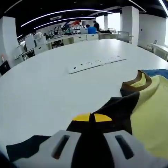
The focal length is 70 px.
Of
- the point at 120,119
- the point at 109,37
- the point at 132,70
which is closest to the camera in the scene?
the point at 120,119

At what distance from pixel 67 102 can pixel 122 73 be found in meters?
0.200

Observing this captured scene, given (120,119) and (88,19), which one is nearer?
(120,119)

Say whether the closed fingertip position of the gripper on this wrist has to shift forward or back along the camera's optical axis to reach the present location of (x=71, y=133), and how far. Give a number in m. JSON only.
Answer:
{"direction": "back", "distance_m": 0.064}

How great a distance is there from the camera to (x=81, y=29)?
2.195 meters

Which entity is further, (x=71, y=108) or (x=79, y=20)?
(x=79, y=20)

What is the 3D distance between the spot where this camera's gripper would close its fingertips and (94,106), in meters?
0.031

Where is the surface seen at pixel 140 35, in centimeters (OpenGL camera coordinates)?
(349.3, 306.2, -284.9)

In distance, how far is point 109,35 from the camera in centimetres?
227.3

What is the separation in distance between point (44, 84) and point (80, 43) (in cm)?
58.2

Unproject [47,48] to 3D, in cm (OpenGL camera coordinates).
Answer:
(-101.1, 94.9, -167.6)

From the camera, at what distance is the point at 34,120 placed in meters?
0.134

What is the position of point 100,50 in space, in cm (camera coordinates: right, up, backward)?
(9.8, 20.9, -42.7)

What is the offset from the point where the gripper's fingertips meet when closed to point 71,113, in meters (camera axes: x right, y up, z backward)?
(-0.037, -0.015, -0.021)

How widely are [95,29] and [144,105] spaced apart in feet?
8.425

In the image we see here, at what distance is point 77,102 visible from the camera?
0.167 metres

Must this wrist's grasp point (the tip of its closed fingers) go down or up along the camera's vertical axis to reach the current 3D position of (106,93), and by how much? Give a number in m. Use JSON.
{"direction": "up", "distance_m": 0.023}

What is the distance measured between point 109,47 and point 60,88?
48.9cm

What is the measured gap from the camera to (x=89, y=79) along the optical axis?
22.4 centimetres

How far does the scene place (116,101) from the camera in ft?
0.400

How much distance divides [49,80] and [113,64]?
0.839ft

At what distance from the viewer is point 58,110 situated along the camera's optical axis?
0.154m

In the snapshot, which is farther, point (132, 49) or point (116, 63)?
point (132, 49)

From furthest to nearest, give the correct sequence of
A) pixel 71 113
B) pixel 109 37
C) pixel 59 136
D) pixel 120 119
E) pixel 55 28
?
pixel 55 28, pixel 109 37, pixel 71 113, pixel 120 119, pixel 59 136

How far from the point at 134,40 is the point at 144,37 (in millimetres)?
972

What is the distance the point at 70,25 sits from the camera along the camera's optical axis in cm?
408.0

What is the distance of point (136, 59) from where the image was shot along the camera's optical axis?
1.038 feet
